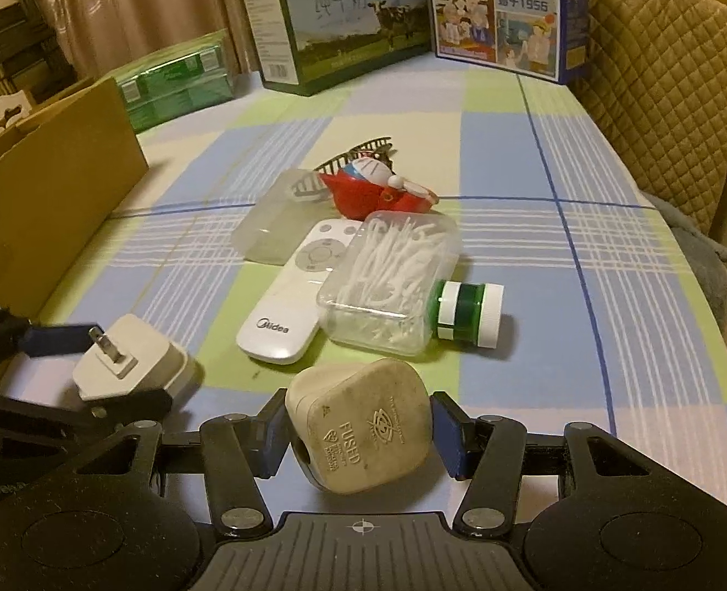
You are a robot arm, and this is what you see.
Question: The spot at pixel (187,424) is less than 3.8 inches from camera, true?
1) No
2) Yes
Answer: 1

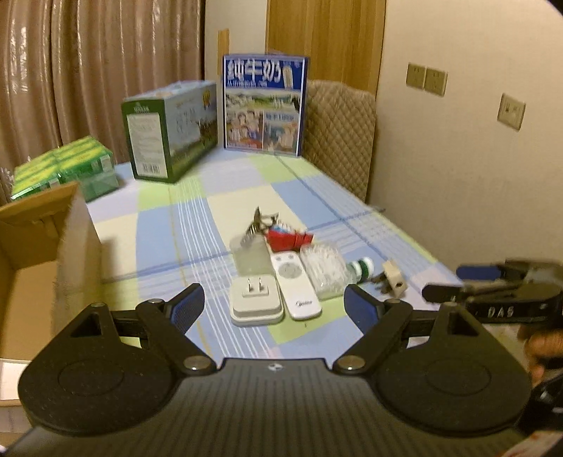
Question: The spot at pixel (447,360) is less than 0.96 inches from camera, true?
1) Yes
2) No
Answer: 2

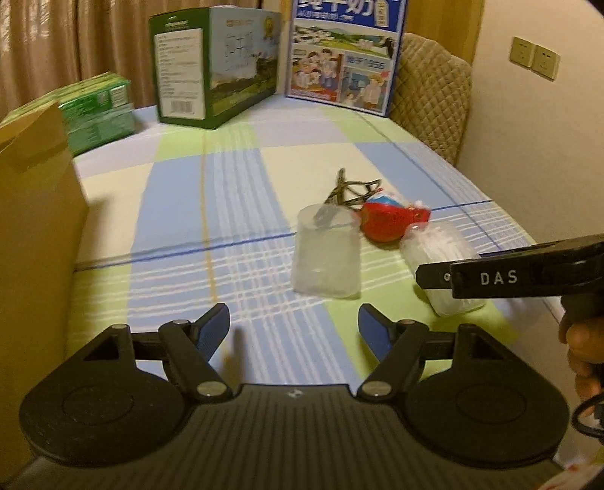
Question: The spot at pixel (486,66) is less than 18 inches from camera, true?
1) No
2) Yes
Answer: 1

